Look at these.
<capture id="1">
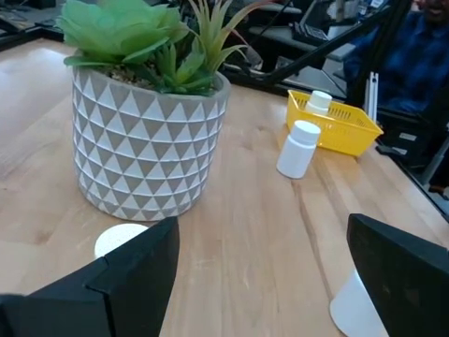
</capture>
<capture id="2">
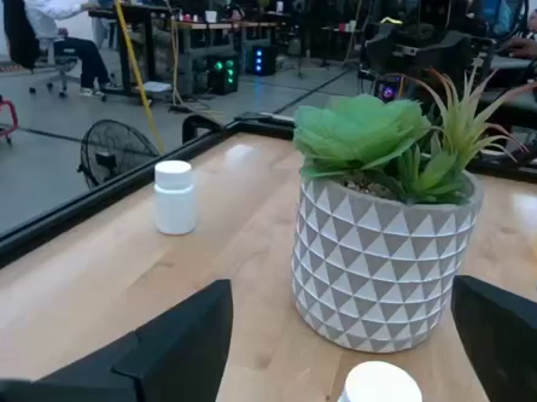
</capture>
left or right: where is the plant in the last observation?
right
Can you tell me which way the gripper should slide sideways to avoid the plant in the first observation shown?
right
